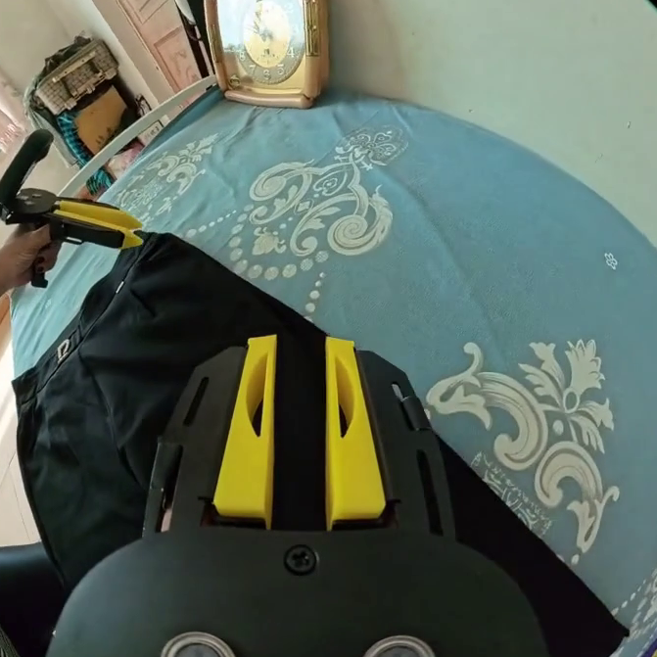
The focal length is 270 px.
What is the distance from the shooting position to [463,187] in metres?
0.24

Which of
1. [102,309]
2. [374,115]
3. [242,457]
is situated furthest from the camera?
[374,115]

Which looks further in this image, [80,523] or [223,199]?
[223,199]

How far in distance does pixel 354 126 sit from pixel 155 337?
35.1 cm

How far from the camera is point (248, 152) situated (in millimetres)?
336

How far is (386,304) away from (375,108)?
1.070 ft

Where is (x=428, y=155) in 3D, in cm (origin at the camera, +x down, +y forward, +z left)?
(-19.5, 26.8, -11.5)

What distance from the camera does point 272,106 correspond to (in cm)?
38.8

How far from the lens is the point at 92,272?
0.30 m

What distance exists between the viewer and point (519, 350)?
17.4 cm

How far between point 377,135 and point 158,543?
0.40m

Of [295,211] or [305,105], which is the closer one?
[295,211]

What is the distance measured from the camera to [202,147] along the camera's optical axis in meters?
0.38

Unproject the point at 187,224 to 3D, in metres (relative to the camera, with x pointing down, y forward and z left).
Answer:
(-0.130, 0.295, 0.169)

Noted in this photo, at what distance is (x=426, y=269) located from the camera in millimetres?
212

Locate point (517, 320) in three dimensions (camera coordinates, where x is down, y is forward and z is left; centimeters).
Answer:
(-0.8, 18.2, -14.3)

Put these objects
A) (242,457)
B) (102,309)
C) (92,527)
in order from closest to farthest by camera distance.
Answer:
(242,457) → (92,527) → (102,309)

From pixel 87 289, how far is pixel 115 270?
3.17 inches

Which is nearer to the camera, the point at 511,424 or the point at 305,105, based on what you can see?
the point at 511,424

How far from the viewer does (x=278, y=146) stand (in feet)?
1.07

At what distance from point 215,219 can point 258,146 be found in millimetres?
147

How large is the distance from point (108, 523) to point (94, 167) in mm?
598

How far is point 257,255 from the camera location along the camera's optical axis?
0.25 m
